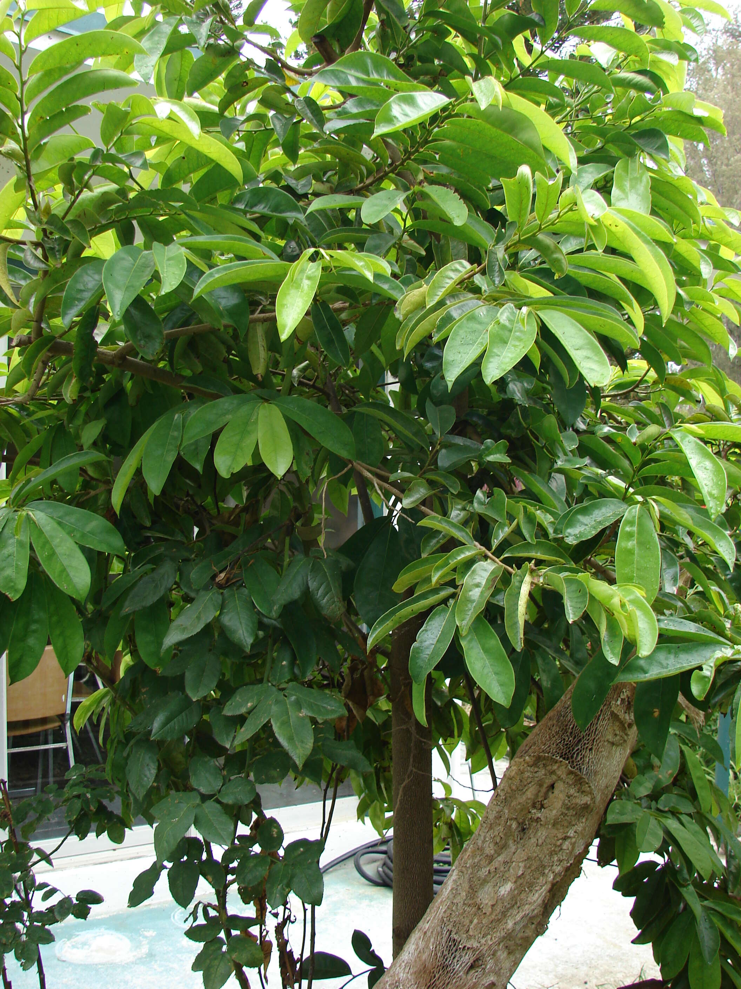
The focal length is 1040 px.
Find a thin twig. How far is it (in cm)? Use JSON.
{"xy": [480, 726], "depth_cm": 151.0}
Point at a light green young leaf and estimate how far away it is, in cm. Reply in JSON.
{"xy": [84, 50], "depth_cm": 119.3}
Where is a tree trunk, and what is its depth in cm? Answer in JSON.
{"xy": [408, 797], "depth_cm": 158.6}
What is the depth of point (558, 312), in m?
1.07
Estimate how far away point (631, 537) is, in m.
1.14
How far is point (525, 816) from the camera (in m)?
1.22
